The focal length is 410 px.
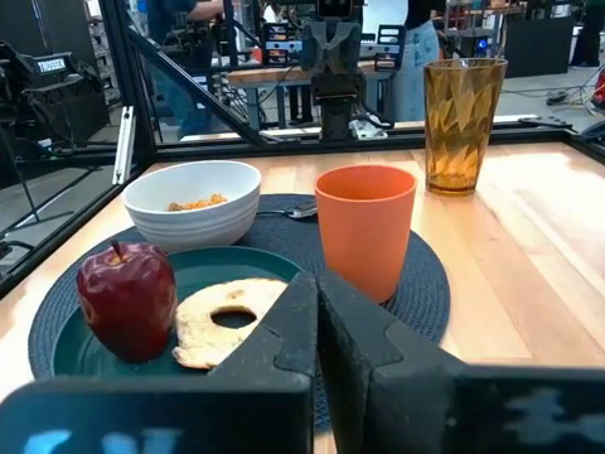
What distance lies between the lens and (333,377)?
0.273ft

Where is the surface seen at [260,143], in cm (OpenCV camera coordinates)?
(-8.0, -15.7, 75.8)

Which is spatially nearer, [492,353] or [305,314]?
[305,314]

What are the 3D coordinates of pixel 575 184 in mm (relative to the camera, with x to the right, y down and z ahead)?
(351, -55, 556)

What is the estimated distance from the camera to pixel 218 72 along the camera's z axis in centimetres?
221.0

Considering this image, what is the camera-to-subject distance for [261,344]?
0.066 metres

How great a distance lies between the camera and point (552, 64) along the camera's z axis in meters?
5.462

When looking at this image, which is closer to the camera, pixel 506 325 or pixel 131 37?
pixel 506 325

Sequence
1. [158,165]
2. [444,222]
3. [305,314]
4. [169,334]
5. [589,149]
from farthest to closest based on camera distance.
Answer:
[158,165] → [589,149] → [444,222] → [169,334] → [305,314]

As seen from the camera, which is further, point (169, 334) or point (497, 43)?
point (497, 43)

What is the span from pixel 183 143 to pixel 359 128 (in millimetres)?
352

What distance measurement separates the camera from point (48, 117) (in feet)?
2.602

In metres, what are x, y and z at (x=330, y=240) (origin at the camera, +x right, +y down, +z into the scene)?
(0.021, 0.010, 0.318)

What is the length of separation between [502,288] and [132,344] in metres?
0.306

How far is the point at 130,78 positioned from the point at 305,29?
1.182 ft

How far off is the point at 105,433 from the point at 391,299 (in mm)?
335

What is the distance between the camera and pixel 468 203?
1.708ft

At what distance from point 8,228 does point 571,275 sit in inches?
123.52

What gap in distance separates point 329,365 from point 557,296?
1.106 ft

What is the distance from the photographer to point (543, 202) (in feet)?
1.680

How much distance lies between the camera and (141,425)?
0.034m

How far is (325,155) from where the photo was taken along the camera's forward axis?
0.734 metres

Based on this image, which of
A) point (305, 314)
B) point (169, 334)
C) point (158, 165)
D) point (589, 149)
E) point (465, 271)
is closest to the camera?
point (305, 314)
